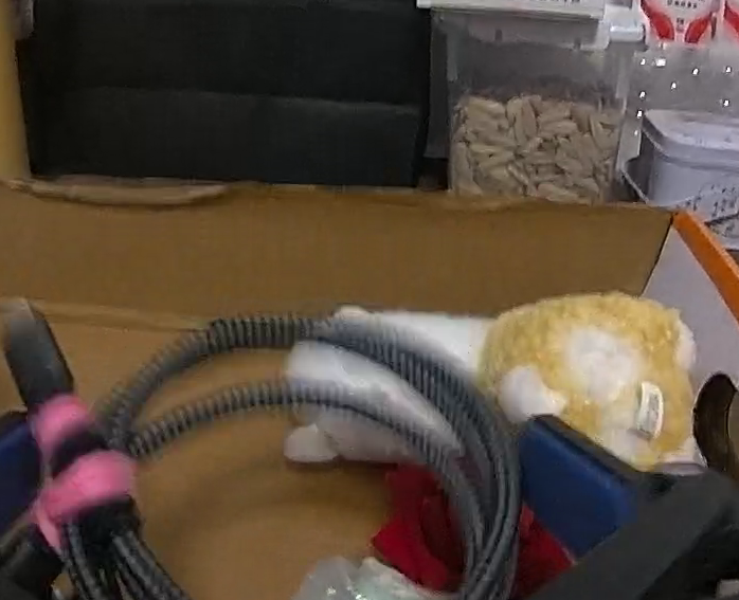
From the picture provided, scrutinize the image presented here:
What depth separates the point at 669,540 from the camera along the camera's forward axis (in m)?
0.078

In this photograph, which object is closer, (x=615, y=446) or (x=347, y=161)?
(x=615, y=446)

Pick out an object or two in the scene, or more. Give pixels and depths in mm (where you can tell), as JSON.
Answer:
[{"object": "coiled braided cable", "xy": [282, 382]}, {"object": "yellow-and-white plush toy", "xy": [588, 362], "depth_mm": 180}, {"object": "open cardboard box", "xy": [324, 236], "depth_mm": 313}]

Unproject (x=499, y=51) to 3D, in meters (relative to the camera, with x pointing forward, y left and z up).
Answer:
(0.417, -0.074, 0.136)

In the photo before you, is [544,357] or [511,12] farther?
[511,12]

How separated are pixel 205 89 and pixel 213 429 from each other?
0.260 metres

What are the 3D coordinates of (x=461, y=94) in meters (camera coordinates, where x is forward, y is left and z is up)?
(0.442, -0.054, 0.117)

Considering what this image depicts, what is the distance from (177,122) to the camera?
478 mm

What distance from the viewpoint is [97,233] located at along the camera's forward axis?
32.0 centimetres

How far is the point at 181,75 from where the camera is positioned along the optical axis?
46.6cm

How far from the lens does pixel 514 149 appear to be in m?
0.444

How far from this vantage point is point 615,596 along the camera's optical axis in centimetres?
6.9

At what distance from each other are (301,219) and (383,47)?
173 millimetres

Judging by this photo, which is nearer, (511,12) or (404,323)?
(404,323)

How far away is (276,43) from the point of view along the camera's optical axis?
44.7 cm

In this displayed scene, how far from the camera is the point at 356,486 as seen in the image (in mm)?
258

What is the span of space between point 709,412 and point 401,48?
0.282m

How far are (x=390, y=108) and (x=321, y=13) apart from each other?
69 millimetres
